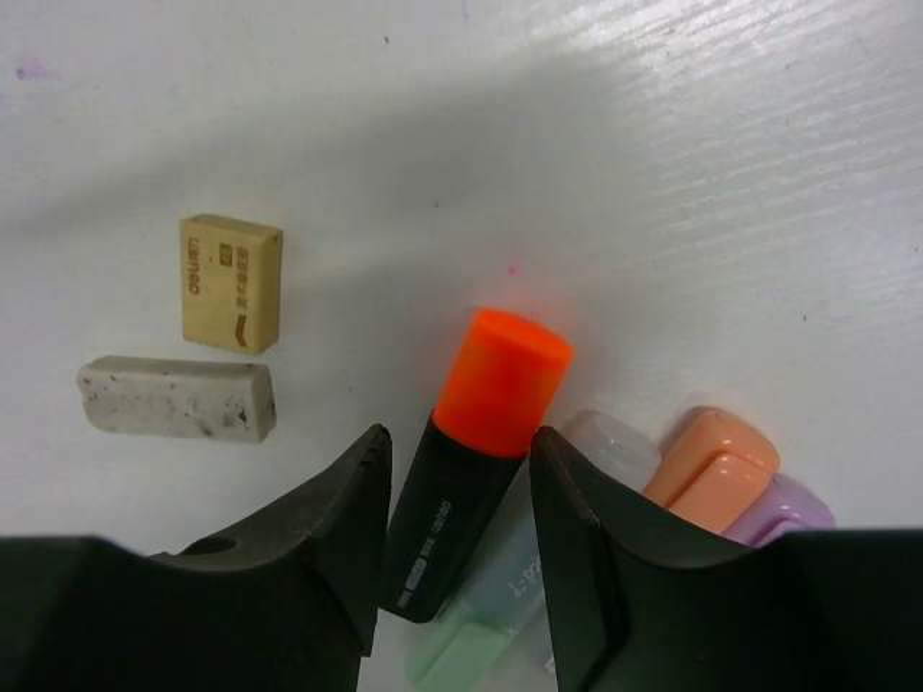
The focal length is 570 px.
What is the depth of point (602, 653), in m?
0.07
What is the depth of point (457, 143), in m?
0.13
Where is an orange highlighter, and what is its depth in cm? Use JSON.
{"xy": [718, 467], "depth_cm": 13.6}
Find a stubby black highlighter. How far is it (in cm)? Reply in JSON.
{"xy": [511, 366], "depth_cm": 13.2}
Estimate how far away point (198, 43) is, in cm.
12.9
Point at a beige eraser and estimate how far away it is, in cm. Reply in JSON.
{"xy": [232, 258], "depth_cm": 13.5}
